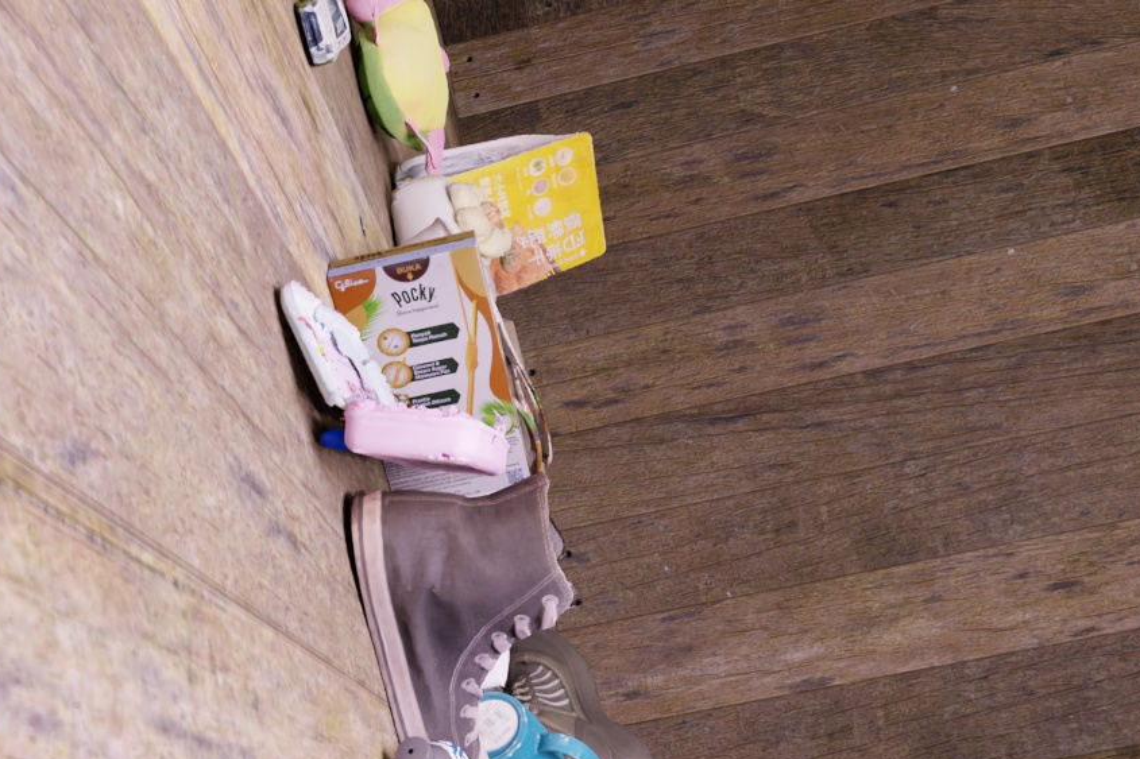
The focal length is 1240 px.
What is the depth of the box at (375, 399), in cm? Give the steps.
Endpoints: (280, 306), (505, 470)
Actual span ≈ 16.5 cm
Span in pixels = √((505 − 280)² + (470 − 306)²) = 278 px
Depth = focal length × actual span ÷ span in pixels = 1240 × 16.5 ÷ 278 = 73.6 cm
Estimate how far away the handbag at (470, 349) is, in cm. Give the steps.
Endpoints: (438, 237), (475, 496)
Actual span ≈ 20.9 cm
Span in pixels = √((475 − 438)² + (496 − 237)²) = 262 px
Depth = focal length × actual span ÷ span in pixels = 1240 × 20.9 ÷ 262 = 98.9 cm
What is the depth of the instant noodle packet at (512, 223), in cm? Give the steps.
Endpoints: (390, 214), (602, 214)
Actual span ≈ 23.9 cm
Span in pixels = 602 − 390 = 212 px
Depth = focal length × actual span ÷ span in pixels = 1240 × 23.9 ÷ 212 = 139.8 cm
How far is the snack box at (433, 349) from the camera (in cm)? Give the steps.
Endpoints: (398, 247), (475, 497)
Actual span ≈ 18.4 cm
Span in pixels = √((475 − 398)² + (497 − 247)²) = 262 px
Depth = focal length × actual span ÷ span in pixels = 1240 × 18.4 ÷ 262 = 87.1 cm
